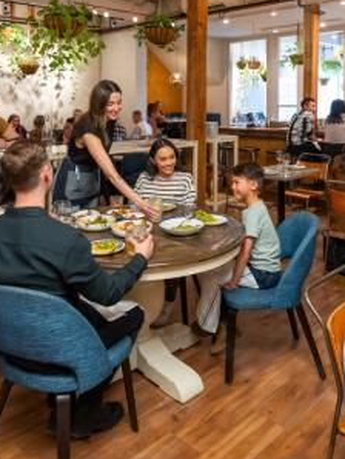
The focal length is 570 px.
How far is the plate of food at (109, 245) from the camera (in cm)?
263.7
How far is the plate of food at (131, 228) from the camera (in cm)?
294.1
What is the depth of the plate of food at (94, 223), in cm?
312.2
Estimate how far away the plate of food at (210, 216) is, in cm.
327.3
